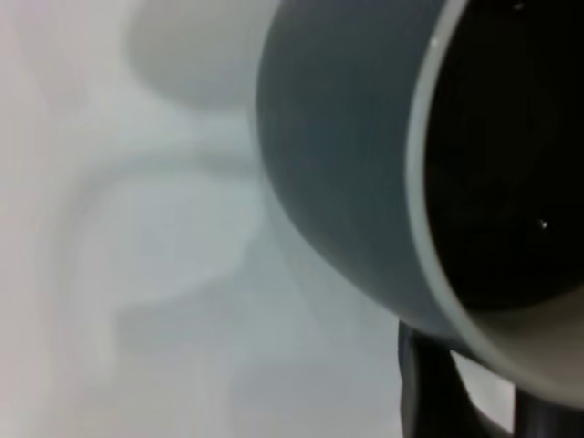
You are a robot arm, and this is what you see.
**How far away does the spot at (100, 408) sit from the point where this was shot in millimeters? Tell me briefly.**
184 mm, roughly.

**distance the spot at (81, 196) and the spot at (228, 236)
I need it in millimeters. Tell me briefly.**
Around 45 mm.

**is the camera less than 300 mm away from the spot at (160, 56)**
yep

